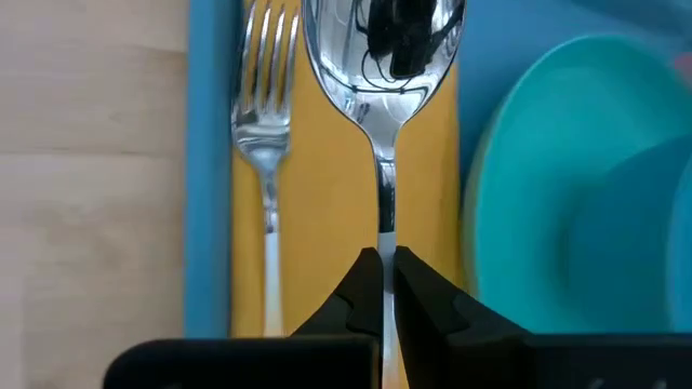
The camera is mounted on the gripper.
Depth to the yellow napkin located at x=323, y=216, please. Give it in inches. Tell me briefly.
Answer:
Looking through the camera, the yellow napkin located at x=323, y=216 is about 7 inches away.
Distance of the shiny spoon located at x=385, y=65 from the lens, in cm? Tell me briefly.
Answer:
The estimated depth of the shiny spoon located at x=385, y=65 from the camera is 9 centimetres.
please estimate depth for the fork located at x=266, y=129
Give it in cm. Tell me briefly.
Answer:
Measured from the camera, the fork located at x=266, y=129 is 15 centimetres away.
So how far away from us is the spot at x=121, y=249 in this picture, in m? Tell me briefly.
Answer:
The estimated depth of the spot at x=121, y=249 from the camera is 0.14 metres.
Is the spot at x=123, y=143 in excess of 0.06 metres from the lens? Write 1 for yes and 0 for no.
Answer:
1
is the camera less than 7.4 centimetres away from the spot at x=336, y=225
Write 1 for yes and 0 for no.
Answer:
0
